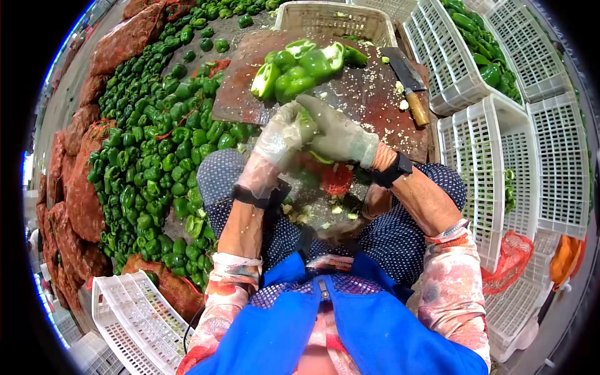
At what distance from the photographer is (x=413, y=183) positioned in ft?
0.804

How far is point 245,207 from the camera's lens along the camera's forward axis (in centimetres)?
27.1

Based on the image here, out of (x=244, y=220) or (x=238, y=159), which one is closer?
(x=244, y=220)

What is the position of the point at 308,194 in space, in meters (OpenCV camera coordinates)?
(-0.032, 0.002, 0.708)

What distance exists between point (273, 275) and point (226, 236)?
0.127 meters

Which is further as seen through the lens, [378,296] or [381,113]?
[381,113]

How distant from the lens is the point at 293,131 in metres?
0.248

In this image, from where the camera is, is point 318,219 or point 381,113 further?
point 318,219

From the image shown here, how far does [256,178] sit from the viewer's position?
0.256 m

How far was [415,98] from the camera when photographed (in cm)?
37.1

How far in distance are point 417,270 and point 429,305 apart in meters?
0.116

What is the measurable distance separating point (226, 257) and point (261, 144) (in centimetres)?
18.1

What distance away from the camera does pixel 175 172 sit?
57.6 centimetres

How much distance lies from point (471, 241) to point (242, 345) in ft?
1.108

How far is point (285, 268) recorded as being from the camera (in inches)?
13.25

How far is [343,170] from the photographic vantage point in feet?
1.387

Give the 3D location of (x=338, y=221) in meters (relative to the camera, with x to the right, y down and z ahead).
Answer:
(0.081, 0.106, 0.713)

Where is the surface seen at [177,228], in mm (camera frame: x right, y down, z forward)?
(-617, 155, 679)

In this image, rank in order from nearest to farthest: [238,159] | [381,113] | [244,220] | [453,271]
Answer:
[453,271] → [244,220] → [238,159] → [381,113]

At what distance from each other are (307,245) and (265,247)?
0.098 m

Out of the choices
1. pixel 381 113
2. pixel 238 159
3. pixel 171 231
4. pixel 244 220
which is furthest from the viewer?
pixel 171 231

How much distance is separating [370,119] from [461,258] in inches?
13.10

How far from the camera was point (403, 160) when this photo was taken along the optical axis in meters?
0.241
